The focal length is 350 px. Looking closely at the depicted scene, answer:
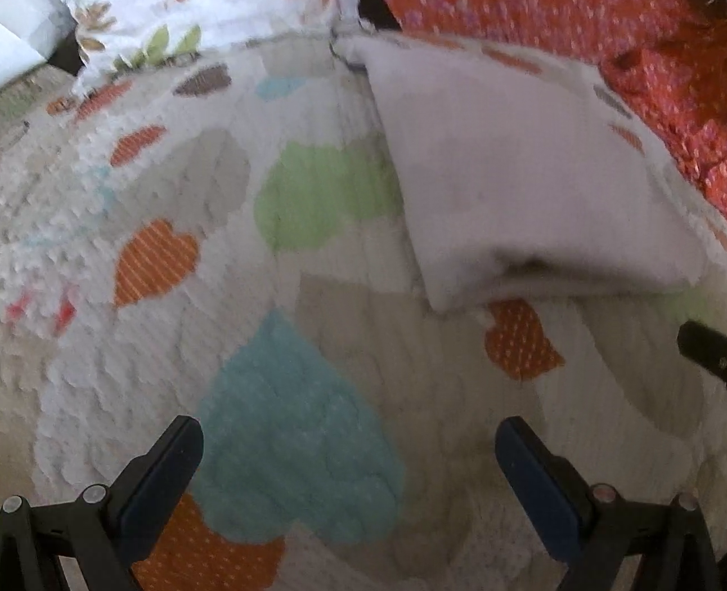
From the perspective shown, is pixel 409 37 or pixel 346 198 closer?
pixel 346 198

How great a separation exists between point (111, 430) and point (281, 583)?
3.56 inches

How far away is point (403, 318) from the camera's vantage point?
0.478 ft

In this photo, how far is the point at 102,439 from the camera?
0.103 meters

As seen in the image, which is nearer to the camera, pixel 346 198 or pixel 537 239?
pixel 537 239

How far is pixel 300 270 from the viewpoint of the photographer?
15.9cm

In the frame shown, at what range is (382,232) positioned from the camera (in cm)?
17.3

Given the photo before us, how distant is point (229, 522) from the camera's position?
0.097 metres

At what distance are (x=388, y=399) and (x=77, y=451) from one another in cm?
13.5

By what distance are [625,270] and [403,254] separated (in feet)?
0.373

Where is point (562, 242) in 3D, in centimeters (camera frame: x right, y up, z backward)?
(8.0, 2.2, -12.2)

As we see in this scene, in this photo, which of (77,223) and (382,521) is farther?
(77,223)

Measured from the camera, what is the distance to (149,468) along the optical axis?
0.068 m

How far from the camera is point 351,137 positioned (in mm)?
224

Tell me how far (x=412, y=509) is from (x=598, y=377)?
10.6cm

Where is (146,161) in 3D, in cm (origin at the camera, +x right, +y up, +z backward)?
(-16.9, 10.9, -21.9)

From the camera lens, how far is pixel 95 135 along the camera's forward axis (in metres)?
0.250

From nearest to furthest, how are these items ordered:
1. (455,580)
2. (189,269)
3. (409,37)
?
(455,580)
(189,269)
(409,37)

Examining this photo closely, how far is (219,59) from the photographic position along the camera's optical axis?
1.061 ft

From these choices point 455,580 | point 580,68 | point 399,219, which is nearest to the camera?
point 455,580

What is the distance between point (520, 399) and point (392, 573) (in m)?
0.084

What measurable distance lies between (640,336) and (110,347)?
276 millimetres

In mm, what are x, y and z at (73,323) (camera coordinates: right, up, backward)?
(-153, -12, -135)
